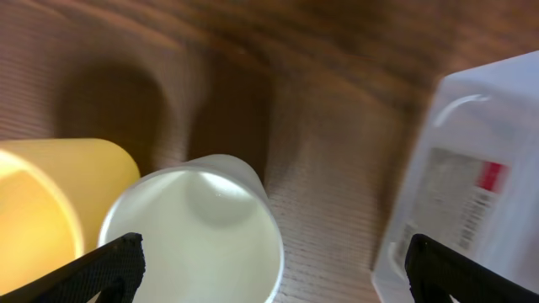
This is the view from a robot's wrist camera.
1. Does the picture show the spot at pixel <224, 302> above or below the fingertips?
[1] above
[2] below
2
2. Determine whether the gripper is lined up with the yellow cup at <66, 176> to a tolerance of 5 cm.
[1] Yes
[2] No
2
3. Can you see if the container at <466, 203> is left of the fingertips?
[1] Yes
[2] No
2
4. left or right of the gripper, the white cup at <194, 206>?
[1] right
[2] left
2
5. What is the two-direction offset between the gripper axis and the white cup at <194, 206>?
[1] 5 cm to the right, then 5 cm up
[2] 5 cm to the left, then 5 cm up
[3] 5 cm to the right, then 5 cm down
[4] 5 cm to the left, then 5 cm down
4
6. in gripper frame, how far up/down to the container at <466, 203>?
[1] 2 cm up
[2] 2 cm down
2
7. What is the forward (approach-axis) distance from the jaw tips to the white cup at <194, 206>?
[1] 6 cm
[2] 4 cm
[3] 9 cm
3
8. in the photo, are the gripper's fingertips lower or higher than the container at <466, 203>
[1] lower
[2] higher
1
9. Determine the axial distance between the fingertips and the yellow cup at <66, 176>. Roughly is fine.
3 cm.
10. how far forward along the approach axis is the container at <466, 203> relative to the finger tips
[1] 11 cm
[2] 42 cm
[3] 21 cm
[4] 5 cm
4
